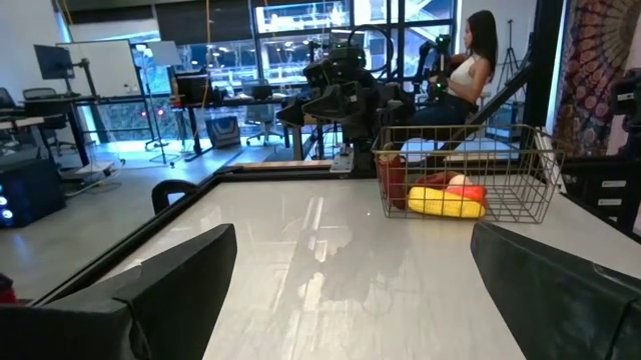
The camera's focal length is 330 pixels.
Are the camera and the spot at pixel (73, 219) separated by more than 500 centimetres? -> no
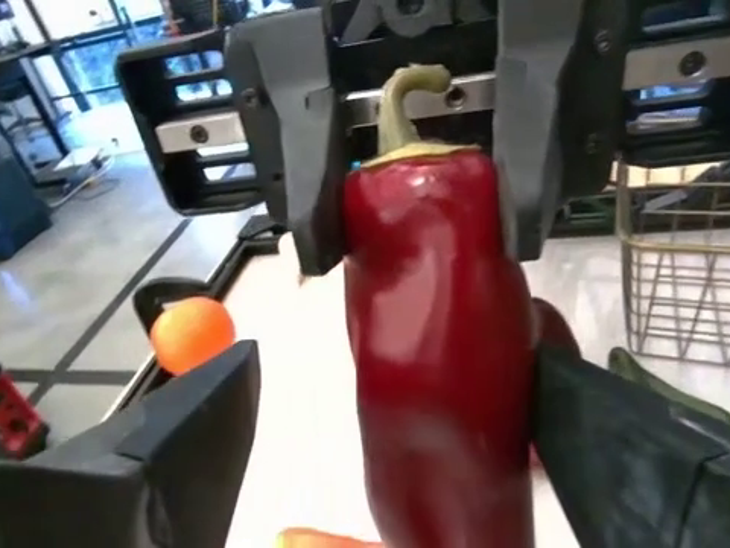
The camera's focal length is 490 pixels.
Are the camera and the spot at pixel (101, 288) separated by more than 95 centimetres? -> yes
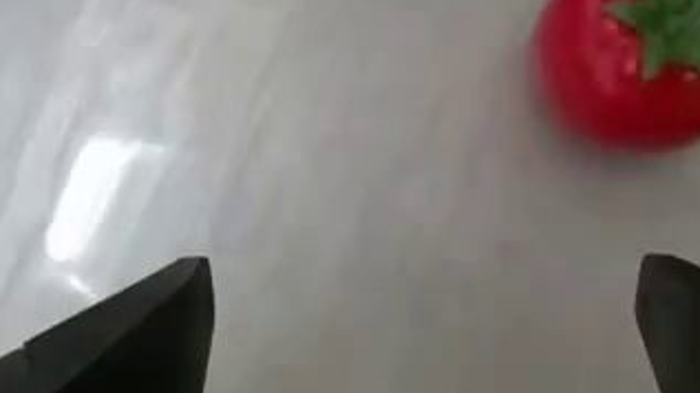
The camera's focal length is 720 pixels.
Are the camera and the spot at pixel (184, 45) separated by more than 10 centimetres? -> yes
